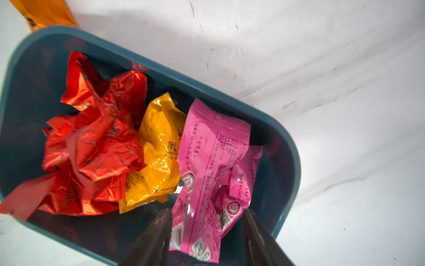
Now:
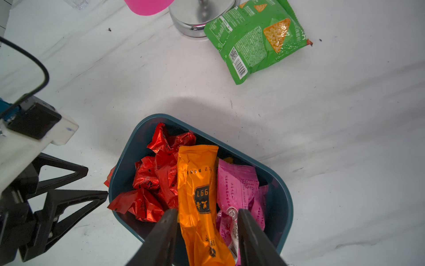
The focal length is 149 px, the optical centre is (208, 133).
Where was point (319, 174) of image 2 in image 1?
[315, 107]
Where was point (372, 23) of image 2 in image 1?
out of view
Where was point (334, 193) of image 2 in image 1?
[330, 129]
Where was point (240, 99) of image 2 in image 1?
[206, 1]
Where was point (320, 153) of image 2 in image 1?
[318, 78]
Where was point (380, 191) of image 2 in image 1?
[382, 120]
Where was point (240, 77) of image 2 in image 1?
out of view
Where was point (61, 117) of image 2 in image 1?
moved
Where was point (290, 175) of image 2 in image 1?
[278, 113]
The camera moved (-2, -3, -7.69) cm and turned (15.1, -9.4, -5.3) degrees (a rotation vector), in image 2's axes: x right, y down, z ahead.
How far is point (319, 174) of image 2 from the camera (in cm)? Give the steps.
Match in image 1: (315, 107)
Lens distortion: small
Without the rotation = (315, 107) rotated by (-15.1, 9.4, 5.3) degrees = (357, 158)
Parallax in x = 357 - 319 = 38 px
Pixels from centre = 357 - 208 = 149 px
Depth = (focal length * move right - pixels from centre * move ahead) / parallax = (149 * (-2) - 149 * (-7.69)) / 38 = (-298 - (-1145.81)) / 38 = 847.81 / 38 = 22.3 cm
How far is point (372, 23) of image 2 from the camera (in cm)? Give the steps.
Match in image 1: out of view, so can't triangulate
Depth ~ 23.5 cm
